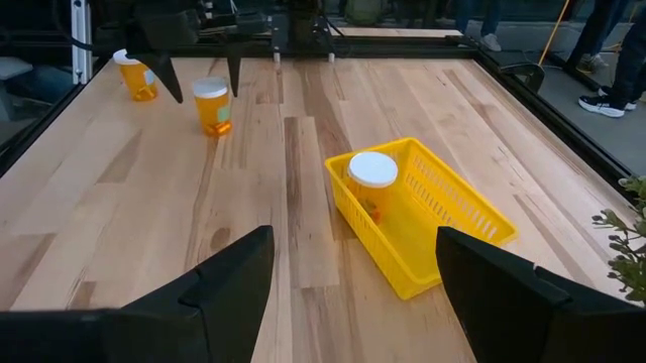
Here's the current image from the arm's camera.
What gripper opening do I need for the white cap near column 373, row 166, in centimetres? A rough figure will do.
4 cm
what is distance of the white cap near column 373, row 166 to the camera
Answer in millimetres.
304 mm
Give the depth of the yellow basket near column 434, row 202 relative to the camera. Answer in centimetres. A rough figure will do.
35 cm
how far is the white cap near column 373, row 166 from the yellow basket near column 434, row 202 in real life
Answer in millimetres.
92 mm
